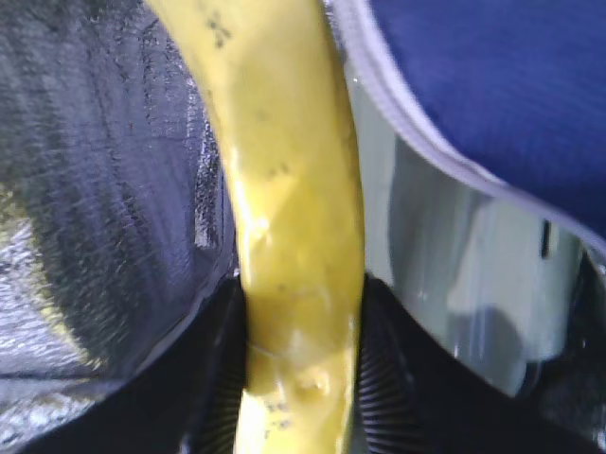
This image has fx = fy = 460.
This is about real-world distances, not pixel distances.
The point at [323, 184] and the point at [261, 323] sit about 3 centimetres from each other.
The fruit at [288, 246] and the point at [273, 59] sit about 4 centimetres from each other.
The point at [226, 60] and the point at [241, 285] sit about 5 centimetres from each other.
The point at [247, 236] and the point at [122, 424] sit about 4 centimetres from each other.
